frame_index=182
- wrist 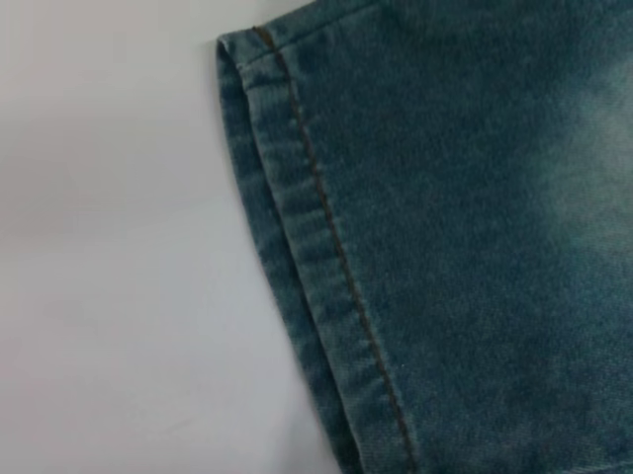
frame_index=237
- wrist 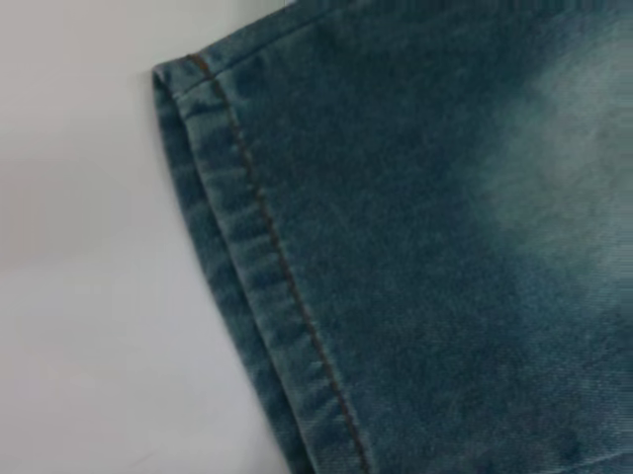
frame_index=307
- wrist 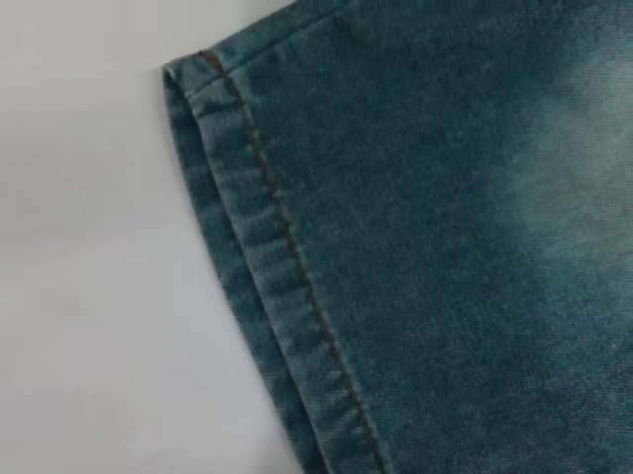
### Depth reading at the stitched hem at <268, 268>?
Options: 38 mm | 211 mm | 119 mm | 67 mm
211 mm

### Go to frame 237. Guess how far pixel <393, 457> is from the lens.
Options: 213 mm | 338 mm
213 mm

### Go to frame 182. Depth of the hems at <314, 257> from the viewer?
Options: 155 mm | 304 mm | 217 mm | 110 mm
217 mm

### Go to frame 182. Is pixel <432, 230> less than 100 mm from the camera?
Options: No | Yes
No

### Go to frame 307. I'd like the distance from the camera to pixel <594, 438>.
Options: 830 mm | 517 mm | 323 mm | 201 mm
201 mm

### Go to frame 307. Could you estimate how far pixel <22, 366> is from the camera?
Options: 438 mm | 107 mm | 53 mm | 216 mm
216 mm

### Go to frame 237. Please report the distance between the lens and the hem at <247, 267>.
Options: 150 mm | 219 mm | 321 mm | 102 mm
219 mm

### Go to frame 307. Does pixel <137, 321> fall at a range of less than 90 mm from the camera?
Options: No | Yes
No

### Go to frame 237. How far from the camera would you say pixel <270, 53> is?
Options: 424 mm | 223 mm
223 mm

